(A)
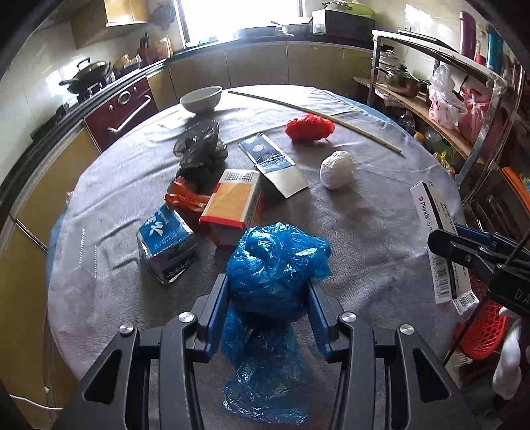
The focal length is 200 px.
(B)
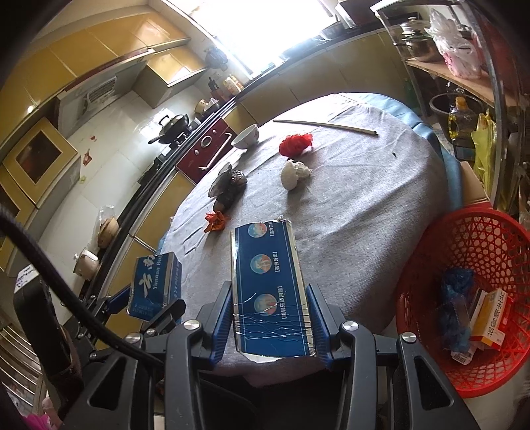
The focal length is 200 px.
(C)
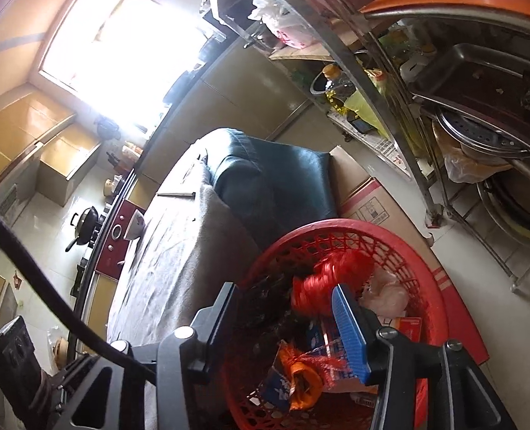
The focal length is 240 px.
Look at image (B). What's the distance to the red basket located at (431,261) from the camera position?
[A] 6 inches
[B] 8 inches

[B] 8 inches

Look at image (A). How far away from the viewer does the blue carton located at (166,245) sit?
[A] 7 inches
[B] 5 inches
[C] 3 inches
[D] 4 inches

[A] 7 inches

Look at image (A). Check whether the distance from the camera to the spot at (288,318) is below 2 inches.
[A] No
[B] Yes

[A] No

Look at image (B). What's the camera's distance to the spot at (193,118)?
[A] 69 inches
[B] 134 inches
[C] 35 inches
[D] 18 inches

[A] 69 inches

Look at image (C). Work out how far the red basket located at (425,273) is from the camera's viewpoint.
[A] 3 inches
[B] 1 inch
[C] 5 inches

[C] 5 inches

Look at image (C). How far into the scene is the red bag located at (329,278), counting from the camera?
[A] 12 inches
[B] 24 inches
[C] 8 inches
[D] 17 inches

[C] 8 inches

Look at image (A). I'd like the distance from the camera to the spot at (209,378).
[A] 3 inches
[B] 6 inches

[B] 6 inches

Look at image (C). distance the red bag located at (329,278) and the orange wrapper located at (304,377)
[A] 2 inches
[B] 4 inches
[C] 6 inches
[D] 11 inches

[B] 4 inches

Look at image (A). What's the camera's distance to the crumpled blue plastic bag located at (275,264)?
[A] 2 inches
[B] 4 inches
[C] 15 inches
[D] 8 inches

[B] 4 inches

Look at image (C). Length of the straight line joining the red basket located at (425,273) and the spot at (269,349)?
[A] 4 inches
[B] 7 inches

[B] 7 inches

